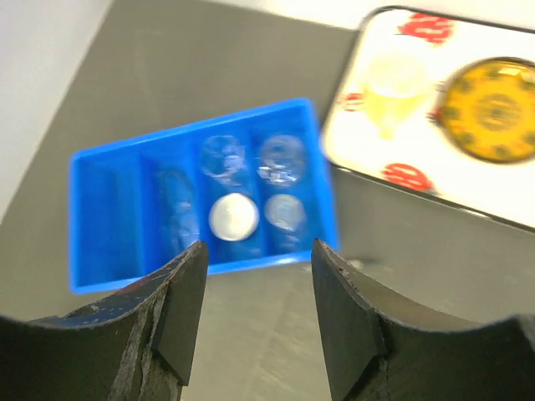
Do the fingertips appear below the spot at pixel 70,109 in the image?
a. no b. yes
b

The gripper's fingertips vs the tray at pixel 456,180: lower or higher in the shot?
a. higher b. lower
b

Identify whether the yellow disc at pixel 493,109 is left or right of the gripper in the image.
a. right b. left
a

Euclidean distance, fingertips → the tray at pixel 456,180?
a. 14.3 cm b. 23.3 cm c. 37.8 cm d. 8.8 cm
c

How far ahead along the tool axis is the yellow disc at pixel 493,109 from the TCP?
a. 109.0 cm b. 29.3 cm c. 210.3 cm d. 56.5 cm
b

